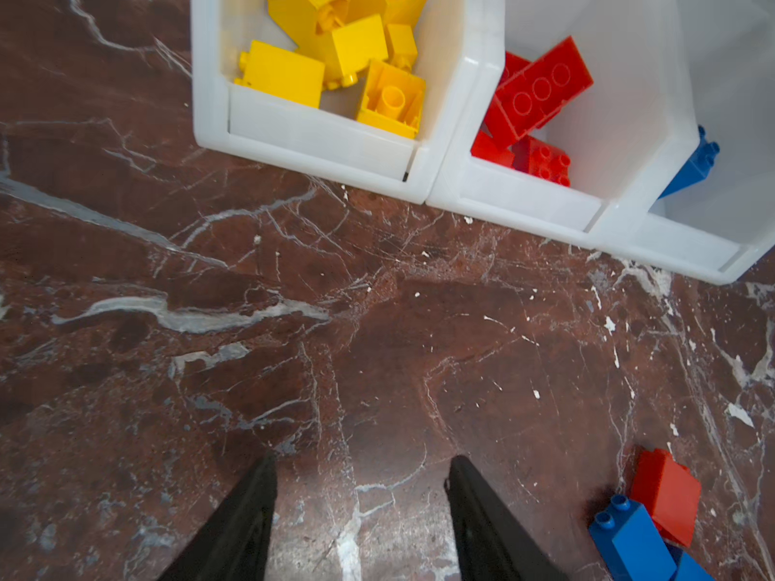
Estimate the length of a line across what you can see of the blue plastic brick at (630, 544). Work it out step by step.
Real size ≈ 3.6 cm
Edges: (603, 559), (657, 530)
Size in the image = sqrt((657 - 603)^2 + (559 - 530)^2) = 61 px
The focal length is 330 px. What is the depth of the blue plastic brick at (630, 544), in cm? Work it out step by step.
Depth = focal length * real size / size in the image = 330 * 3.6 / 61 = 19.5 cm
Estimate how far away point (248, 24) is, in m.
0.174
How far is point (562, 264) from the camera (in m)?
0.235
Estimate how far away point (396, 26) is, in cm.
19.4
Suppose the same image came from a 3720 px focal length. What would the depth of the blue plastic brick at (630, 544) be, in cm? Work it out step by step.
Depth = focal length * real size / size in the image = 3720 * 3.6 / 61 = 219.5 cm
